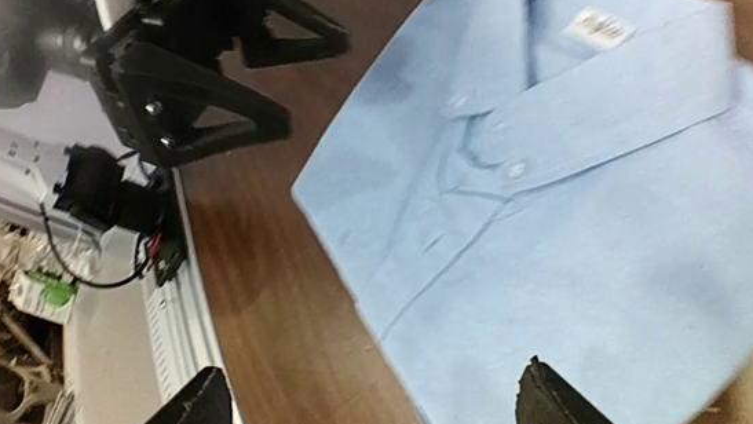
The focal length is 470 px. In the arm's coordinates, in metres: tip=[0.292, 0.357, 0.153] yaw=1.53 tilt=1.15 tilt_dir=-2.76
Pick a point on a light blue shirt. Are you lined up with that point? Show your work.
Light blue shirt: pixel (521, 192)
Spot straight below the gripper: (583, 382)
Error right in the picture: about -0.003 m
Error up in the picture: about 0.088 m
Picture right, in the arm's axes = (cos(yaw), sin(yaw)) = (cos(1.53), sin(1.53)) = (0.041, 0.999)
Picture up, in the arm's axes = (-sin(yaw), cos(yaw)) = (-0.999, 0.041)
Move = error right * picture right + error up * picture up = -0.003 * (0.041, 0.999) + 0.088 * (-0.999, 0.041) = (-0.088, 0.001) m
Target = tip + move = (0.292, 0.357) + (-0.088, 0.001) = (0.204, 0.358) m
Length of the move = sqrt((-0.088)^2 + 0.001^2) = 0.088 m
Lined up (within 0.02 m)? 0.088 >= 0.02, so no
